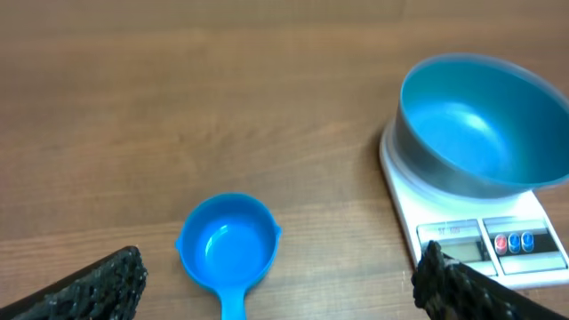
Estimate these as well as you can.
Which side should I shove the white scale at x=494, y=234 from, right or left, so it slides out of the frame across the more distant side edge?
right
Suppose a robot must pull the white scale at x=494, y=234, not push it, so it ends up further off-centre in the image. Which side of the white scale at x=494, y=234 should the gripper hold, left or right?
right
